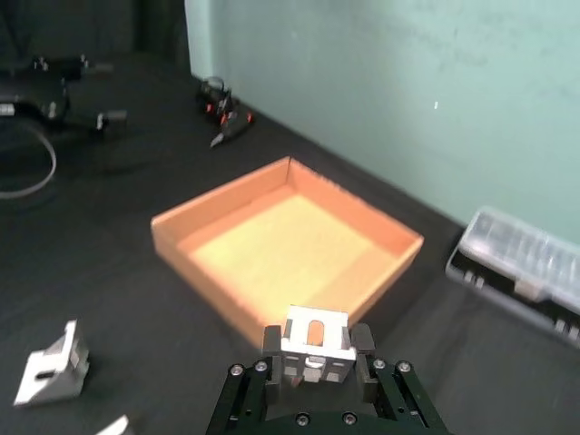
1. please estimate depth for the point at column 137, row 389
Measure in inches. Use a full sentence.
The point at column 137, row 389 appears at a camera distance of 10.5 inches.
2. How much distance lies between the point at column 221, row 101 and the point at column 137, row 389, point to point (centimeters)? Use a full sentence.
The distance from the point at column 221, row 101 to the point at column 137, row 389 is 45.1 centimeters.
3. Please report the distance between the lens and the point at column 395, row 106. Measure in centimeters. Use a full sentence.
In camera coordinates, the point at column 395, row 106 has a depth of 77.3 centimeters.
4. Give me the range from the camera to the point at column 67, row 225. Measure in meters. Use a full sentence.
The range from the camera to the point at column 67, row 225 is 0.380 meters.
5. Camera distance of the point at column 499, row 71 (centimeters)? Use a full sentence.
From the lens, the point at column 499, row 71 is about 61.2 centimeters away.
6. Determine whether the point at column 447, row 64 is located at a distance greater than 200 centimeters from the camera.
no
